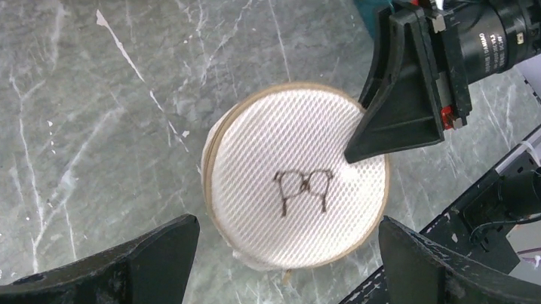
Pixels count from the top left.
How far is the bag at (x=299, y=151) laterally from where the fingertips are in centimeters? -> Right 0.4 cm.
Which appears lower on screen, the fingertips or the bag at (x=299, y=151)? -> The fingertips.
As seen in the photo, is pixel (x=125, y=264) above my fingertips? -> No.
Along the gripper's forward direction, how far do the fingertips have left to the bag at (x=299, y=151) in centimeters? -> About 10.8 cm.
